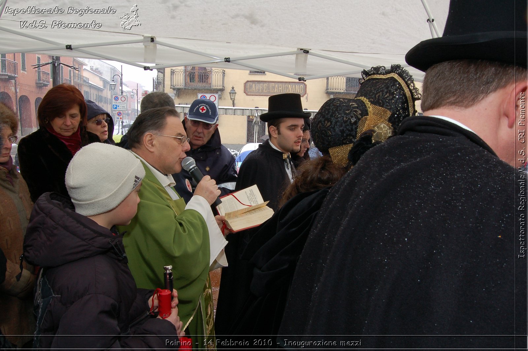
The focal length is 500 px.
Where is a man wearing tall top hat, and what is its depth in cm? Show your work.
Position in the image: (270, 186)
Opposite edges: (219, 334), (291, 93)
Span in pixels = sqrt((291 - 219)^2 + (334 - 93)^2) = 252 px
Physical span: about 132.6 cm
Depth = focal length * physical span / span in pixels = 500 * 132.6 / 252 = 263.1 cm
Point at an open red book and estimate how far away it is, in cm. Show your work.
Position in the image: (244, 209)
Opposite edges: (218, 212), (272, 209)
Span in pixels = sqrt((272 - 218)^2 + (212 - 209)^2) = 54 px
Physical span: about 21.8 cm
Depth = focal length * physical span / span in pixels = 500 * 21.8 / 54 = 201.9 cm
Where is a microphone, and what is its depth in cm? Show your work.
Position in the image: (196, 174)
Opposite edges: (184, 158), (218, 204)
Span in pixels = sqrt((218 - 184)^2 + (204 - 158)^2) = 57 px
Physical span: about 24.0 cm
Depth = focal length * physical span / span in pixels = 500 * 24.0 / 57 = 210.5 cm
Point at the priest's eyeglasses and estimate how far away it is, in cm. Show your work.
Position in the image: (181, 138)
Opposite edges: (154, 134), (188, 141)
Span in pixels = sqrt((188 - 154)^2 + (141 - 134)^2) = 35 px
Physical span: about 13.3 cm
Depth = focal length * physical span / span in pixels = 500 * 13.3 / 35 = 190.0 cm
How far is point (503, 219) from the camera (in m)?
0.98
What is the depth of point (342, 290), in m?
1.09
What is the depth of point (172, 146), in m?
1.87
